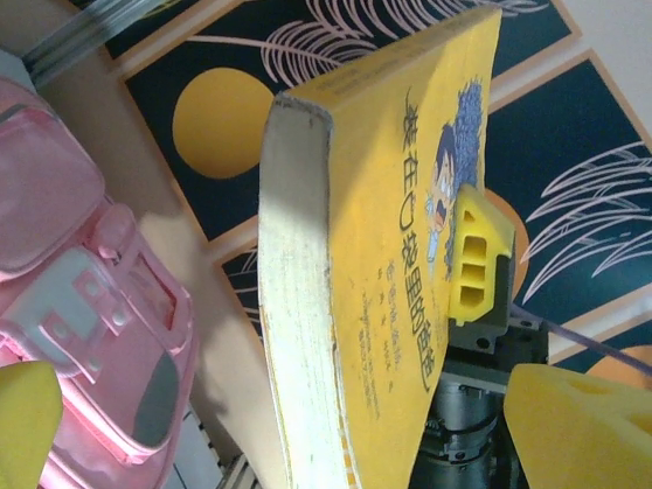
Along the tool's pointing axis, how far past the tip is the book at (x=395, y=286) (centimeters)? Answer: 5 cm
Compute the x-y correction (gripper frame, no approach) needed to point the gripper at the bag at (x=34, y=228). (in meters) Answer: Left by 0.19 m, down by 0.09 m
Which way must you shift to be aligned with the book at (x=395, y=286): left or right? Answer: Right
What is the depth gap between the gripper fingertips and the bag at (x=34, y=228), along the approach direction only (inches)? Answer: 9 in
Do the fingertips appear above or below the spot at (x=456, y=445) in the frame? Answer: Above
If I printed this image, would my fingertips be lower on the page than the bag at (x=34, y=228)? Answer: Yes
